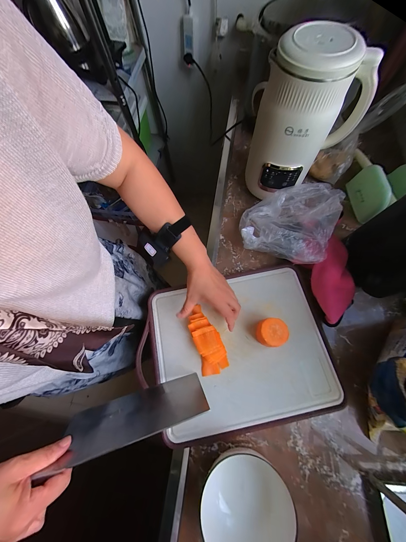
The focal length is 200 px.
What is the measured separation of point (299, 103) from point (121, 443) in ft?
1.945

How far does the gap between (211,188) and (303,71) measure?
103.7 centimetres

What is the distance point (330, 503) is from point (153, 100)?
1.497 meters

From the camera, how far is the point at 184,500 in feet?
1.136

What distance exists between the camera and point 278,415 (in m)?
0.370

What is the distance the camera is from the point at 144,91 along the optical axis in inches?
36.58

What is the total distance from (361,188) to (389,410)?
0.505 metres

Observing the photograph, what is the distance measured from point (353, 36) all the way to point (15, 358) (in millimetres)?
603

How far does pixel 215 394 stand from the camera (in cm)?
38.3

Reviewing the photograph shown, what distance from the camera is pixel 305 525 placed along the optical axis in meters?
0.325

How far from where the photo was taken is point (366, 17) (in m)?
0.409

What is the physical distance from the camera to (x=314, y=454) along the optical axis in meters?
0.361

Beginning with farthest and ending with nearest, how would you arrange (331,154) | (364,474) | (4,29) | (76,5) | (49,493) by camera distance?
(76,5), (331,154), (364,474), (49,493), (4,29)

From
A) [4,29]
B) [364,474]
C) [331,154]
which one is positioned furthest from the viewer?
[331,154]

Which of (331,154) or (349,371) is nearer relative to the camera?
(349,371)

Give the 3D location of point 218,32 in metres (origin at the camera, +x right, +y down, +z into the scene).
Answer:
(0.062, -0.977, 0.801)

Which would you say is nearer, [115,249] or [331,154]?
[115,249]

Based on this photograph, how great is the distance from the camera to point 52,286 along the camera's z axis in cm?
22.4

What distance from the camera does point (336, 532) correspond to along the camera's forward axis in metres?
0.324

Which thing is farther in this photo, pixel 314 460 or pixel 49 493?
pixel 314 460

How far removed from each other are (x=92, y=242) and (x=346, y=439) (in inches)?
22.10

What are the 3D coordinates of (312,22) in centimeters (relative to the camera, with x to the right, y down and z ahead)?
(19.0, -43.0, 33.9)

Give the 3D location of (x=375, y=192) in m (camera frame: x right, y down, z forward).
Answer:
(0.431, -0.196, 0.490)
